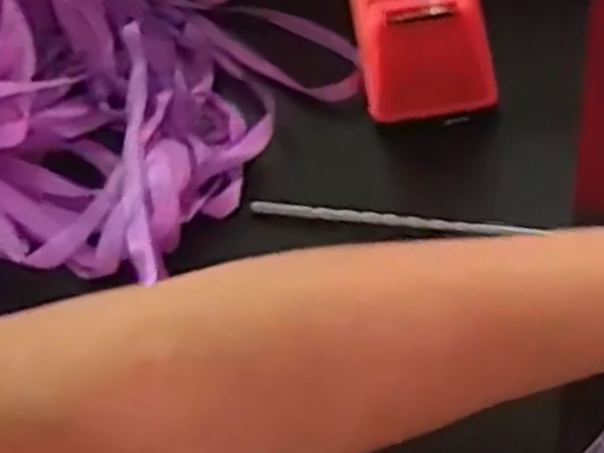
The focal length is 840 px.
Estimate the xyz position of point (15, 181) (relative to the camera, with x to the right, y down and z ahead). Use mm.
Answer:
(-120, -20, 432)

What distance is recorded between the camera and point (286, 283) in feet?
0.73

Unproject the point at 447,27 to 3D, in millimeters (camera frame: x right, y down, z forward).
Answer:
(66, -89, 375)

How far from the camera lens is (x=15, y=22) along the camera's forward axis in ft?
1.46

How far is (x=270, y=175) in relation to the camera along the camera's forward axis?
1.382ft

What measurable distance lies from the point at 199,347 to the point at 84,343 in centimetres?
2.6

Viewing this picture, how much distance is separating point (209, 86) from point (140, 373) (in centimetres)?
25.2

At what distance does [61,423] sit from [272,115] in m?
0.24

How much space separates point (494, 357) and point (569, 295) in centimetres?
2.8

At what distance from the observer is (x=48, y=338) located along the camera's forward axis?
0.736 ft

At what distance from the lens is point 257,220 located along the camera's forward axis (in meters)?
0.41

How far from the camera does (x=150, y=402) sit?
0.711 feet

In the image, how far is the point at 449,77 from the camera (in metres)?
0.39

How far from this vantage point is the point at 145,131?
41.7 centimetres

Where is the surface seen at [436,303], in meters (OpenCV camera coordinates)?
(0.036, 0.020, 0.220)

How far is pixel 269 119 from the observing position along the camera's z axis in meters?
0.42
